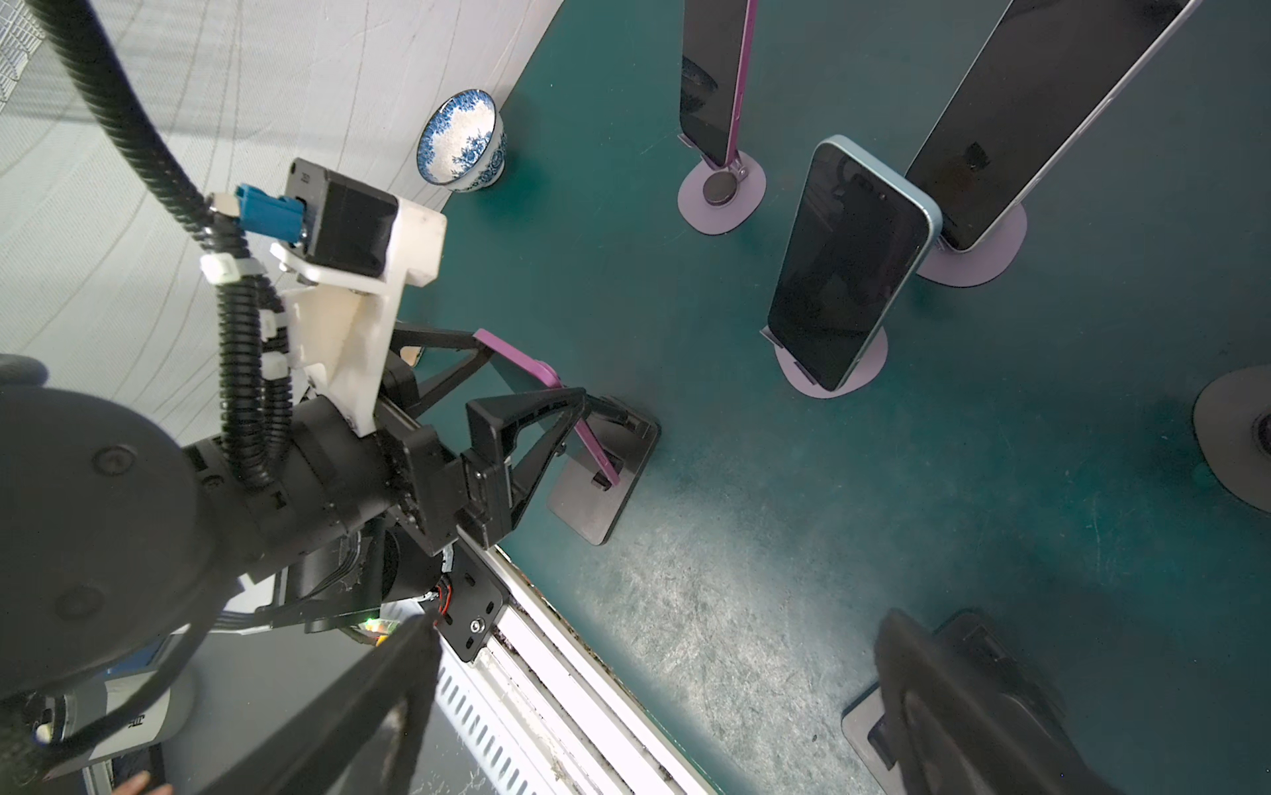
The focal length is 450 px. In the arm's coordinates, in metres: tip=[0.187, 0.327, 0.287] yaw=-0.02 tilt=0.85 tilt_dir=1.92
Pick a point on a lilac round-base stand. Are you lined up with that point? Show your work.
Lilac round-base stand: pixel (950, 269)
Where the gripper would land if it went straight down: (793, 571)
Offset right in the image ≈ 0.137 m
Offset up in the image ≈ 0.209 m
Image right, in the arm's axes = (cos(yaw), sin(yaw)) = (cos(-0.02), sin(-0.02)) = (1.000, -0.020)
Image up, in the arm's axes = (-sin(yaw), cos(yaw)) = (0.020, 1.000)
Move = offset right × image right + offset up × image up = 0.137 × (1.000, -0.020) + 0.209 × (0.020, 1.000) = (0.141, 0.206) m
New position = tip + move = (0.187, 0.327) + (0.141, 0.206) = (0.328, 0.533) m
Length of the move = √(0.141² + 0.206²) = 0.250 m
Lined up (within 0.02 m)? 0.250 ≥ 0.02, so no
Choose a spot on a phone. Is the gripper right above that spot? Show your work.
Phone: pixel (867, 222)
Where the gripper would land if it went straight down: (793, 571)
Offset right in the image ≈ 0.066 m
Offset up in the image ≈ 0.159 m
Image right, in the arm's axes = (cos(yaw), sin(yaw)) = (cos(-0.02), sin(-0.02)) = (1.000, -0.020)
Image up, in the arm's axes = (-sin(yaw), cos(yaw)) = (0.020, 1.000)
Move = offset right × image right + offset up × image up = 0.066 × (1.000, -0.020) + 0.159 × (0.020, 1.000) = (0.069, 0.158) m
New position = tip + move = (0.187, 0.327) + (0.069, 0.158) = (0.256, 0.485) m
Length of the move = √(0.069² + 0.158²) = 0.172 m
Lined up (within 0.02 m)? 0.172 ≥ 0.02, so no
